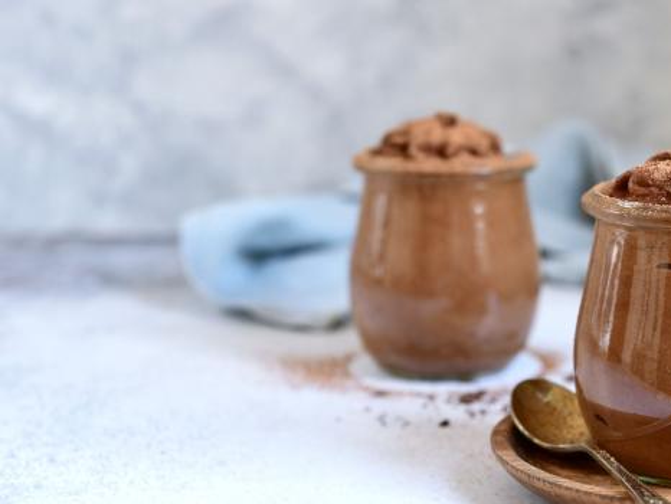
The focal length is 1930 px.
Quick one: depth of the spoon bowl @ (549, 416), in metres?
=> ~0.600 metres
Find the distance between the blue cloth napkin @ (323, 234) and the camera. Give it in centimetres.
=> ~84.4 centimetres
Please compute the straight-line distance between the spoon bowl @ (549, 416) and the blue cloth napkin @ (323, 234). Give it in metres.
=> ~0.268 metres
